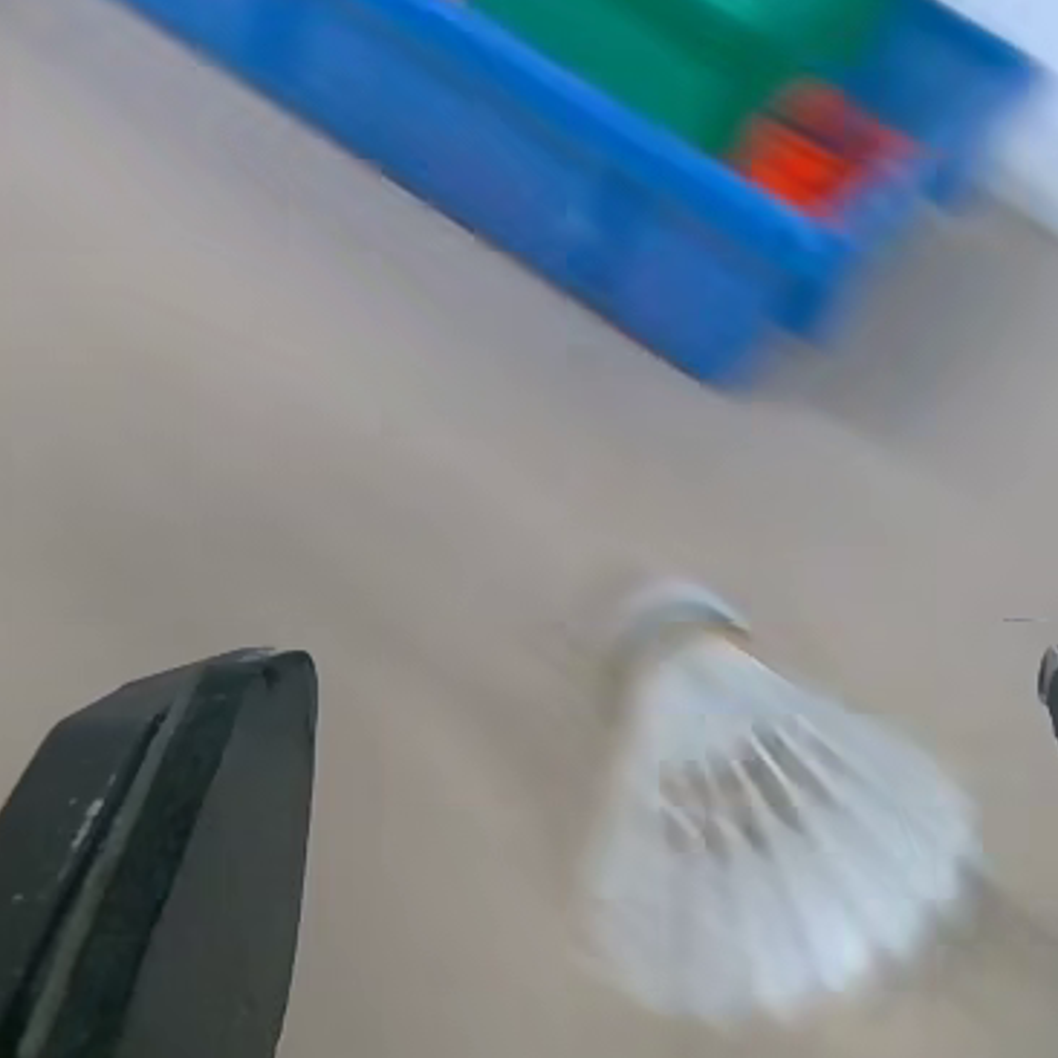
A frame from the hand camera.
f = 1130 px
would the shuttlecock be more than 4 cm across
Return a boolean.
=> True
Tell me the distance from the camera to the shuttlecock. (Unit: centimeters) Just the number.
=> 21.8
